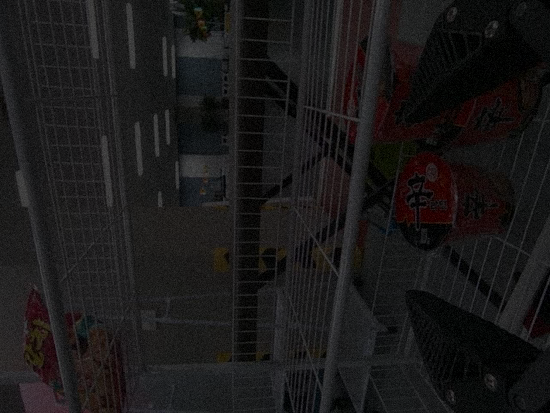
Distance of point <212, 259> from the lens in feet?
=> 5.6 feet
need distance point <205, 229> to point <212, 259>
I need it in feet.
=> 1.1 feet
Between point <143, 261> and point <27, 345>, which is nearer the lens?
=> point <27, 345>
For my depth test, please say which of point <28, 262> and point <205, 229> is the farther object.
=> point <205, 229>
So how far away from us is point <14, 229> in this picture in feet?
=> 6.1 feet
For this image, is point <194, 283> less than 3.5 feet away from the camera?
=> no
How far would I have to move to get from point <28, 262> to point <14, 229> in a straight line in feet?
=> 1.4 feet
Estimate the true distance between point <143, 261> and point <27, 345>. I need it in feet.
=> 3.8 feet
